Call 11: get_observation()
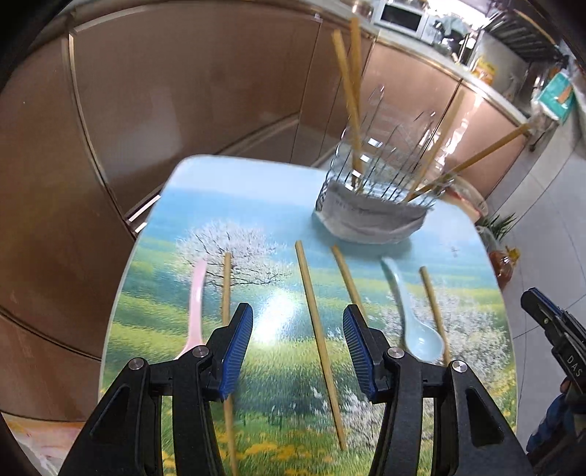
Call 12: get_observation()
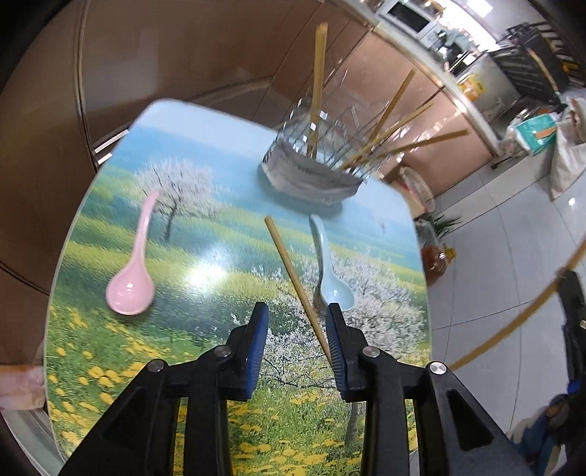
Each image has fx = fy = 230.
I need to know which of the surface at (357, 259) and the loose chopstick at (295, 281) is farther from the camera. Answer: The farther one is the surface at (357, 259).
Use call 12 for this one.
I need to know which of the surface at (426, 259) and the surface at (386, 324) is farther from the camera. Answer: The surface at (426, 259) is further away.
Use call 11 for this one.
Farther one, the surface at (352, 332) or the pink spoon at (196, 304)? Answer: My answer is the pink spoon at (196, 304).
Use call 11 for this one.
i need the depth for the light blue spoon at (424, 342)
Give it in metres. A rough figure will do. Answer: Somewhere near 0.20 m.
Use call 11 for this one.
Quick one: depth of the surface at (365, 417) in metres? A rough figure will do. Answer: Maybe 0.17 m.
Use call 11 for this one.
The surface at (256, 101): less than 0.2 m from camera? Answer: No
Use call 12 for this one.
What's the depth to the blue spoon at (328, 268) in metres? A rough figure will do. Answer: Somewhere near 0.30 m.
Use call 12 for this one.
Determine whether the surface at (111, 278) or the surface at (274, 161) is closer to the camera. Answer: The surface at (111, 278).
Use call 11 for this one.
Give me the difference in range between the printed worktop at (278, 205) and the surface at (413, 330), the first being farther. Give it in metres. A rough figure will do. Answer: Looks like 0.08 m.
